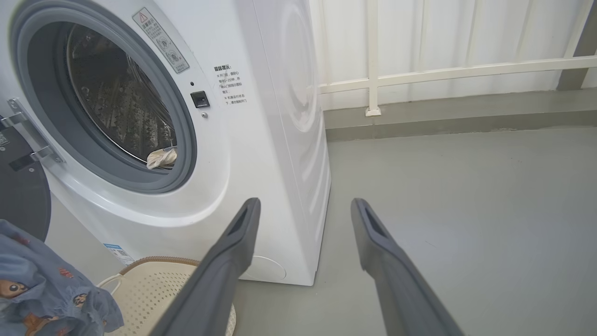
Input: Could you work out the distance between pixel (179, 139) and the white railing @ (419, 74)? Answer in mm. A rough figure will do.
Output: 916 millimetres
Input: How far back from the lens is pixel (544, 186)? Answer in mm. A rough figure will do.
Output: 586 millimetres
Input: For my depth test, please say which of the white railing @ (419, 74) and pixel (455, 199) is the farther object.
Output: The white railing @ (419, 74)
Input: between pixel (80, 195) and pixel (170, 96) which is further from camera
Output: Pixel (80, 195)
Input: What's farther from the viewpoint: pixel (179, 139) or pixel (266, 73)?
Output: Pixel (179, 139)
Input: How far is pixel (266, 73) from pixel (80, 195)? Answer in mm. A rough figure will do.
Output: 483 millimetres
